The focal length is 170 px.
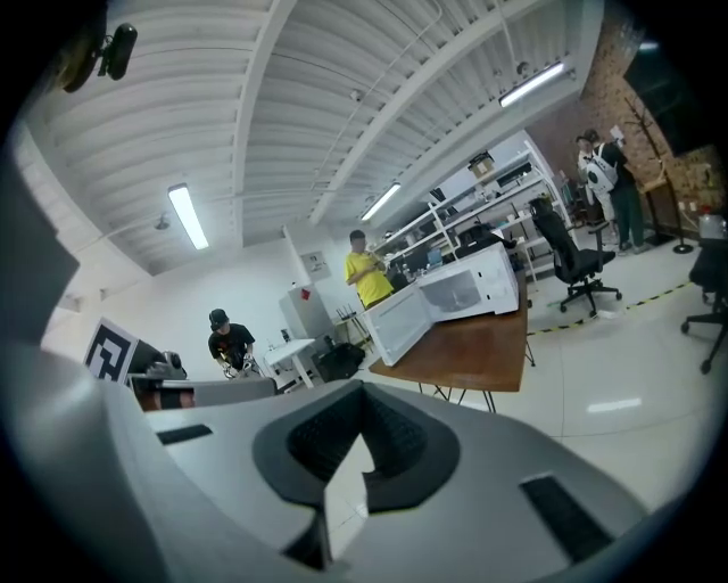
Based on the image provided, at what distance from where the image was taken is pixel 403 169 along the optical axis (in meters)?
3.062

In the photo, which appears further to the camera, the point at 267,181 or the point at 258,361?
the point at 258,361

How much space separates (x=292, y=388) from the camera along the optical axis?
256.5 centimetres

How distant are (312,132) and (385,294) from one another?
2.125 m

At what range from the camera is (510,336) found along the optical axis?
446 mm

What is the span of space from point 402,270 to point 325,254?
63.14 inches

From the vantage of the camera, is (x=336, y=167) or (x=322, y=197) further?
(x=322, y=197)

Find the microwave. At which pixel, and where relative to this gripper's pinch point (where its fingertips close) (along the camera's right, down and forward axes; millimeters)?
(461,290), offset (461, -49, 636)

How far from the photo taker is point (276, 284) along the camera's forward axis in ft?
9.718

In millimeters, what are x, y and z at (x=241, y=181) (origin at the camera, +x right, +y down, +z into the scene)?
(-1351, -1198, 1474)

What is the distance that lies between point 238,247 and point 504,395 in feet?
13.382

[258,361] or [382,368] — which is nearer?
[382,368]

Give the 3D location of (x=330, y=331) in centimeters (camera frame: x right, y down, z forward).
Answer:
(-55.4, 68.8, 275.1)

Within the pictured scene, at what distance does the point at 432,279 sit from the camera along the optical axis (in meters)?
0.788

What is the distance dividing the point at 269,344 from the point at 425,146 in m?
4.517

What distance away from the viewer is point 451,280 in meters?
0.759

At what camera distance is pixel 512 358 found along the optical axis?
36.2 cm

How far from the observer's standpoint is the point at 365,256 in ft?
6.917
